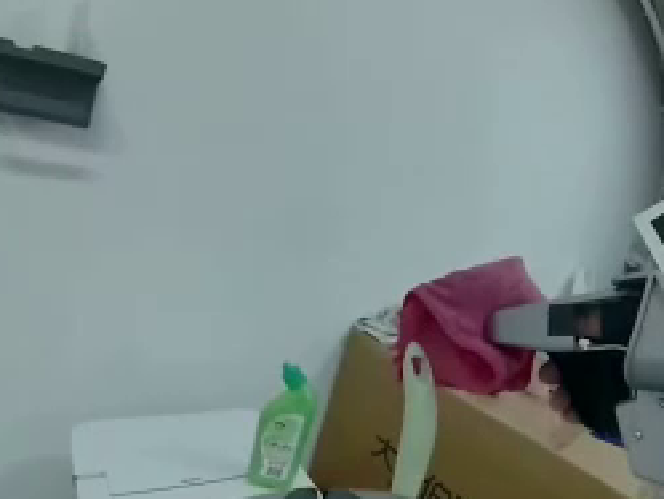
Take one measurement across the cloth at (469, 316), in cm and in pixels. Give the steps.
Physical size ~ 8.9 cm
Edge pixels: (462, 390), (474, 268)
Apparent size = sqrt((474 - 462)**2 + (390 - 268)**2) = 123 px
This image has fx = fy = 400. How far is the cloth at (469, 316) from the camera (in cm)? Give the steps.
Distance from the camera = focal length * physical size / apparent size = 400 * 8.9 / 123 = 28.9 cm
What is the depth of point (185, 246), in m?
0.72
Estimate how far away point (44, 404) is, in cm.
64.8
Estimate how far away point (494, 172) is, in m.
1.21
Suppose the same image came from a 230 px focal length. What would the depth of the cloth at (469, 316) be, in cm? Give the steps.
Distance from the camera = focal length * physical size / apparent size = 230 * 8.9 / 123 = 16.6 cm
